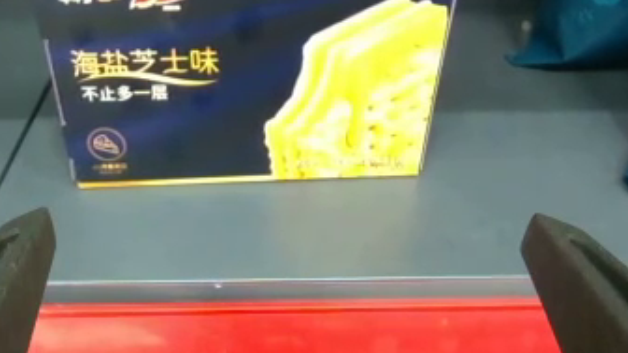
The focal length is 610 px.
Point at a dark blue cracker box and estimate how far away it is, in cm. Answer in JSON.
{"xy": [243, 53], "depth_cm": 28.3}
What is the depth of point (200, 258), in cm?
26.9
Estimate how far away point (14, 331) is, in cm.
10.2
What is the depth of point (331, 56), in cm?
28.8
